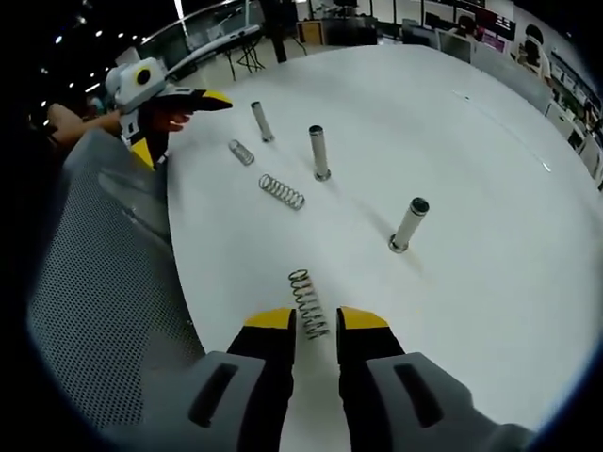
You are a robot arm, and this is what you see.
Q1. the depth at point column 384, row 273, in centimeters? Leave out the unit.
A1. 14.0

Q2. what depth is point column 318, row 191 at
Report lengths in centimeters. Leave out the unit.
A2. 18.9

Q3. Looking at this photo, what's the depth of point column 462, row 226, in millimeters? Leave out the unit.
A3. 144

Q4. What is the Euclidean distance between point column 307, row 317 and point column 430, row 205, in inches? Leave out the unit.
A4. 5.7

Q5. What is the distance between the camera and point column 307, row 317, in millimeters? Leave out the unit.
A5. 133

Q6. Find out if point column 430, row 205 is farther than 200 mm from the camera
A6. No.

